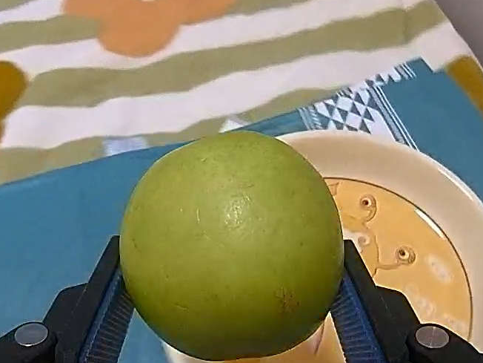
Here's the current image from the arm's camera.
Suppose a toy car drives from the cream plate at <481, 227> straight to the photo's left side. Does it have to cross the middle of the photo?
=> Yes
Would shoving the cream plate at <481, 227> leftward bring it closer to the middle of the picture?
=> Yes
